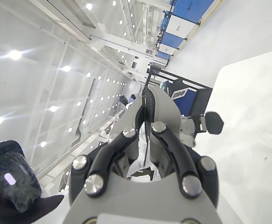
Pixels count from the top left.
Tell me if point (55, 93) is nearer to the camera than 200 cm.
No
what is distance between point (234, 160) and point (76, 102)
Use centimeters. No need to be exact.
568
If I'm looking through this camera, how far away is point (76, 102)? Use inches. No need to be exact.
215
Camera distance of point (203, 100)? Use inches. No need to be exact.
58
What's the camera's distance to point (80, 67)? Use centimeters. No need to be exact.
483
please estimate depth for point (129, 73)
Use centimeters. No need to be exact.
637
